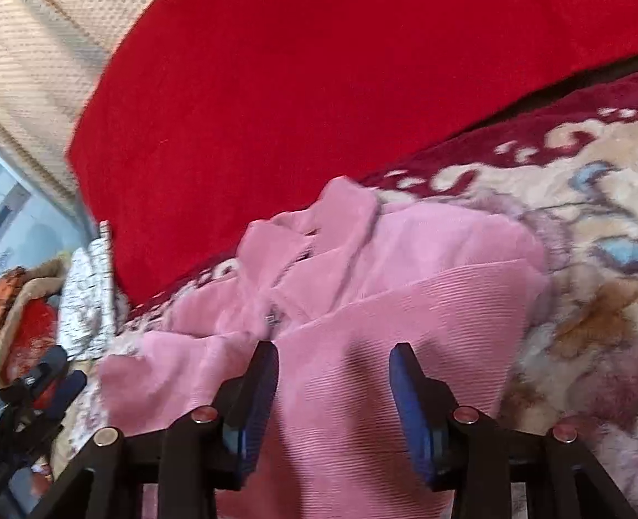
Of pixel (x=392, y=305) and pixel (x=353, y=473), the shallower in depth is pixel (x=353, y=473).
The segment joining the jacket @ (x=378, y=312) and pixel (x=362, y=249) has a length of 7 centimeters.
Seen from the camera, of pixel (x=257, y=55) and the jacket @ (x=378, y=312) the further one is pixel (x=257, y=55).
